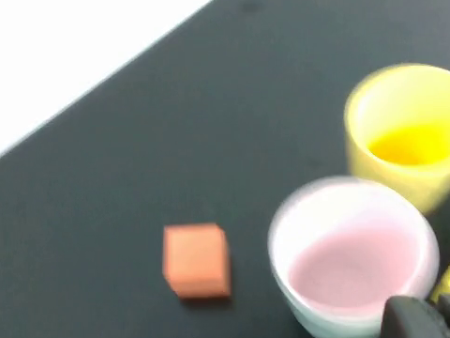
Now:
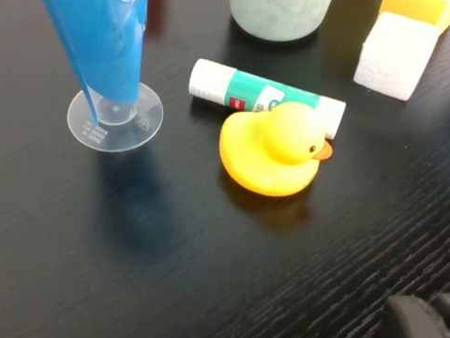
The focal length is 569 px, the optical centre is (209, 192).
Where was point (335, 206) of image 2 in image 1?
out of view
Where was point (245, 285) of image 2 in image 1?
out of view
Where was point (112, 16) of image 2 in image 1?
out of view
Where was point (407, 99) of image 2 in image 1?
out of view
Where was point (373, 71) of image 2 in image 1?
out of view
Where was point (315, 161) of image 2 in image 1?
out of view
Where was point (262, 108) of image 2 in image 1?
out of view
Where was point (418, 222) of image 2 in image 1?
out of view
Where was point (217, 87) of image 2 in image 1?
out of view
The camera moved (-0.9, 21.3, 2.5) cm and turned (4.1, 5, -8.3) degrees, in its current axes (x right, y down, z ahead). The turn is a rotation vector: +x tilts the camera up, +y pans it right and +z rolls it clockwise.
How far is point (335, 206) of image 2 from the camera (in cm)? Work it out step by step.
Match in image 1: out of view, so can't triangulate
Estimated depth ≈ 28.2 cm
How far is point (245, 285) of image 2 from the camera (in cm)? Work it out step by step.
Match in image 1: out of view, so can't triangulate
Estimated depth ≈ 25.6 cm
